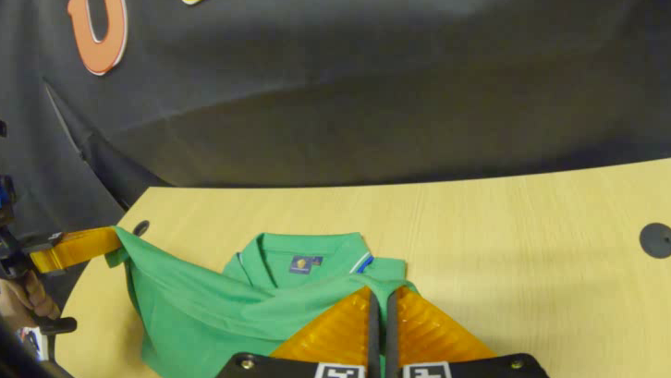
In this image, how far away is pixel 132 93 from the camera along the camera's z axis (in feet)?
1.403

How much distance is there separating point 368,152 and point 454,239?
0.165 metres

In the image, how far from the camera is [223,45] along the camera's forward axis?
31.0 cm

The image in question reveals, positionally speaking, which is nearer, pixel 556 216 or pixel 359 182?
pixel 556 216

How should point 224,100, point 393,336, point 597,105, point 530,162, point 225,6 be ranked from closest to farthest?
point 393,336 → point 597,105 → point 225,6 → point 530,162 → point 224,100

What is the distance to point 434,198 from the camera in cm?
35.6

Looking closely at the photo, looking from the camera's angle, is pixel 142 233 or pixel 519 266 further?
pixel 142 233

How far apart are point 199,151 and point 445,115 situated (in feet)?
1.340

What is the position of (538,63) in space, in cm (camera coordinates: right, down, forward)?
(19.2, -13.4, 21.0)

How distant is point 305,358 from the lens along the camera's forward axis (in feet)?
0.272

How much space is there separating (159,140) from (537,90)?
0.614 meters

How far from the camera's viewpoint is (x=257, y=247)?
1.234ft

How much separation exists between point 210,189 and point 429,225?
42.4 centimetres

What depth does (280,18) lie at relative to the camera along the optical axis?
263mm

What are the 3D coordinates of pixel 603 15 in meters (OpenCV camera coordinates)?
(0.241, -0.177, 0.138)

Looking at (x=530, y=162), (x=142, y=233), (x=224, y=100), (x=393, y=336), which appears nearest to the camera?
(x=393, y=336)

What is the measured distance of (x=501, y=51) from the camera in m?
0.216

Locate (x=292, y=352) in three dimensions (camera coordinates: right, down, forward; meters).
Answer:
(-0.017, 0.063, 0.086)

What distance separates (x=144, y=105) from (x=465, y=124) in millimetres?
525

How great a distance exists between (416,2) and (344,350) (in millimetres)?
287

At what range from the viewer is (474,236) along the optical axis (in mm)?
291

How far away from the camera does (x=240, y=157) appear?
46.2cm

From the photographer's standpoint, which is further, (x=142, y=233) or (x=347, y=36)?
(x=142, y=233)
